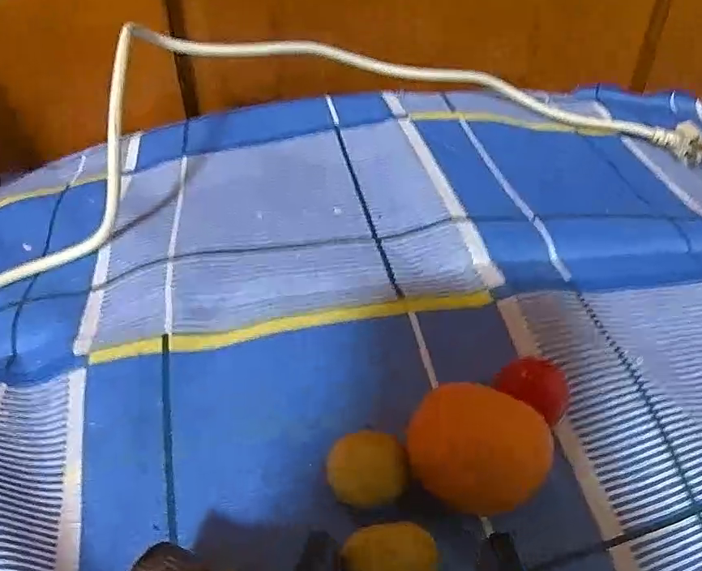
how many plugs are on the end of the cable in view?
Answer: there's one plug in view.
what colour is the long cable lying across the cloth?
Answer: white or cream
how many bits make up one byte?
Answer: eight bits
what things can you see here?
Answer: there are some round fruit-like items, a cable with a plug, a checked cloth and a wooden panel behind it.
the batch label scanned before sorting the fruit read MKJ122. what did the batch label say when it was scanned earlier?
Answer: the batch label said MKJ122.
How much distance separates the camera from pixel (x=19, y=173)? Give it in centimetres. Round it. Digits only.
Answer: 32
